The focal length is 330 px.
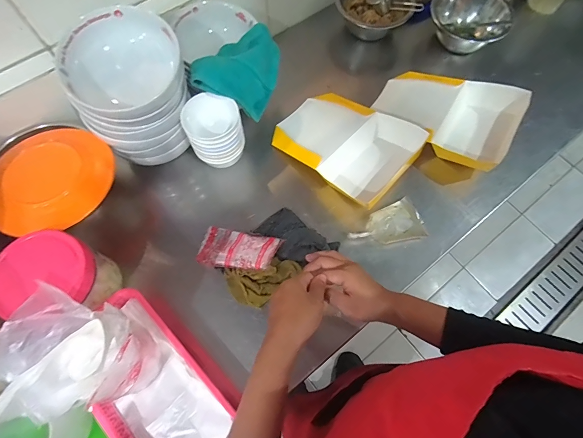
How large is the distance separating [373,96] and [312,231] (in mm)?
376

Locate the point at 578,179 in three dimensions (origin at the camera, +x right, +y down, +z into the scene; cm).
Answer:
(128.3, -17.6, 145.4)

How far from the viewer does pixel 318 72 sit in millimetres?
771

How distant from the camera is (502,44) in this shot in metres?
0.718

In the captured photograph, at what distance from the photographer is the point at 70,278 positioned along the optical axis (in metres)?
0.443

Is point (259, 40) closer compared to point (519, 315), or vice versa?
point (259, 40)

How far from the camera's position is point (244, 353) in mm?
515

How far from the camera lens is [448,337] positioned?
0.416 meters

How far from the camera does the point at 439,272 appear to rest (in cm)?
137.2

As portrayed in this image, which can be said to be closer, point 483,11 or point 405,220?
point 405,220

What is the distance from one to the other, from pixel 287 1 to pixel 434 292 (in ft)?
3.863

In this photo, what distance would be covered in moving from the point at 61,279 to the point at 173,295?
16.3cm

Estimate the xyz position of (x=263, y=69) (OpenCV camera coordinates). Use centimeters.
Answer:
(-4.7, -25.5, 56.8)

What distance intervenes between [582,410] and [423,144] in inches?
19.24

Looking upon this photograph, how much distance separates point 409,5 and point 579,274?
1.285m

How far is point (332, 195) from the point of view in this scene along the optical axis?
613 millimetres

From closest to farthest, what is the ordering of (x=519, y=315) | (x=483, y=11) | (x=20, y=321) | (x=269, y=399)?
(x=269, y=399)
(x=20, y=321)
(x=483, y=11)
(x=519, y=315)

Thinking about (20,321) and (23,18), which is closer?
(20,321)

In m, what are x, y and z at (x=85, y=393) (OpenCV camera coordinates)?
(-0.245, 0.208, 0.398)

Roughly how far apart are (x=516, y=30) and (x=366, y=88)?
34.4 cm

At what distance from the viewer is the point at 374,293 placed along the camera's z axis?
42.8 cm

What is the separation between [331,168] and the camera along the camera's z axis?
614 millimetres

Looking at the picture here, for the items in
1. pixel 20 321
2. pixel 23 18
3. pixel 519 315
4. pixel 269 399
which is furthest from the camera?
pixel 519 315
